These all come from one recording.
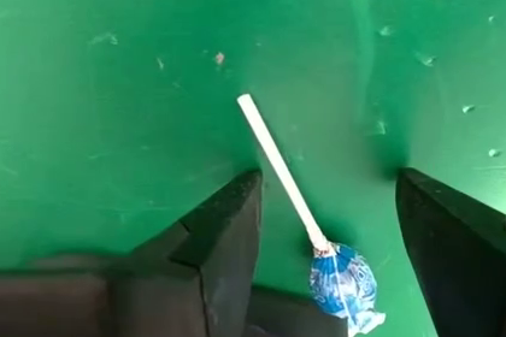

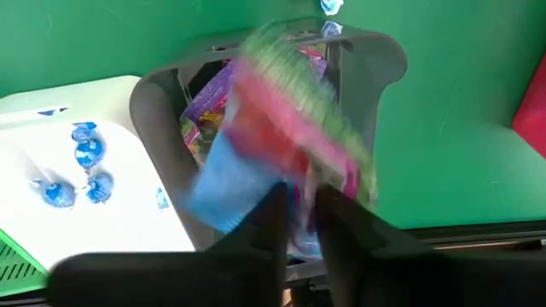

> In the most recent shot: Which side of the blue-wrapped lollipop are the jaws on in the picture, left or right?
right
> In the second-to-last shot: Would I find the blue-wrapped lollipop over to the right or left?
right
